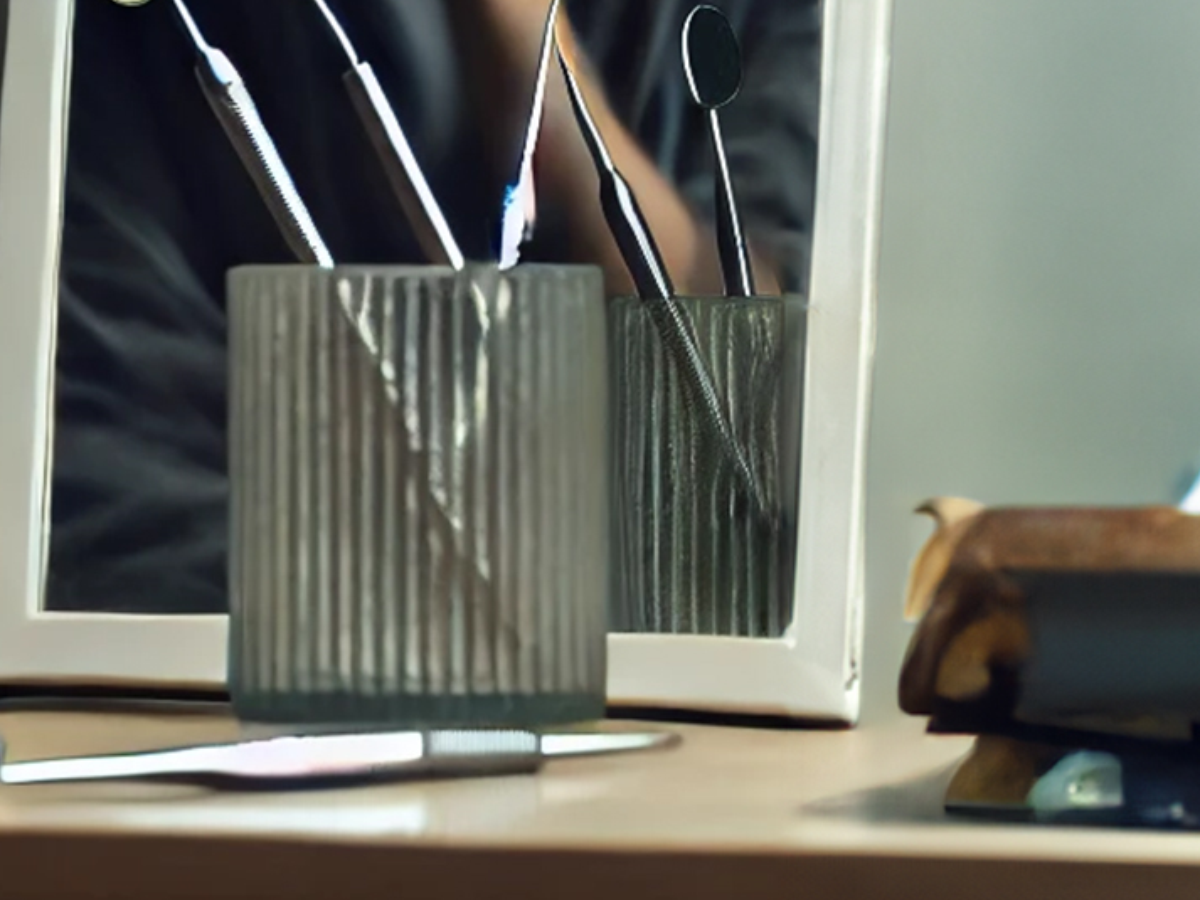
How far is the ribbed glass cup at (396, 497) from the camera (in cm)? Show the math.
Edges: (417, 268), (417, 726)
Physical span ≈ 9.8 cm
Span in the image = 726 - 268 = 458 px
Focal length ≈ 8930 px
Depth = focal length × physical span / span in the image = 8930 × 9.8 / 458 = 191.1 cm
